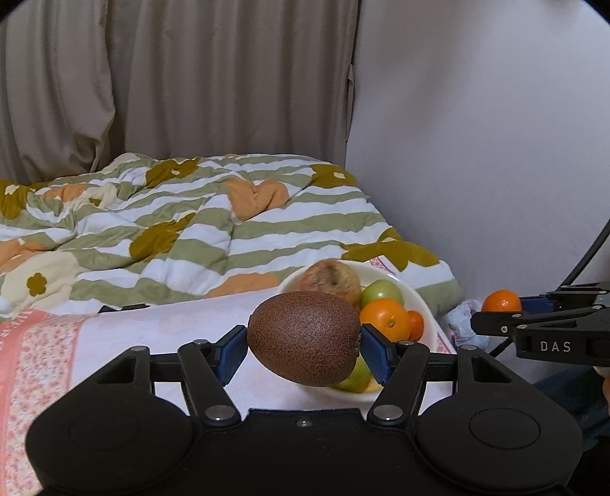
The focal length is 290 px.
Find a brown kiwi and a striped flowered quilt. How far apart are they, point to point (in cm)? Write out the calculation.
Brown kiwi: at (304, 334), depth ≈ 13.5 cm
Striped flowered quilt: at (143, 229), depth ≈ 71.6 cm
Difference across the image ≈ 48.0 cm
Depth difference = 71.6 - 13.5 = 58.1 cm
Straight-line distance = √(difference across the image² + depth difference²) = √(48.0² + 58.1²) = 75.4 cm
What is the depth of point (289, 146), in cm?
140.5
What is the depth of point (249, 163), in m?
1.13
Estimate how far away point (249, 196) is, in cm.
85.8
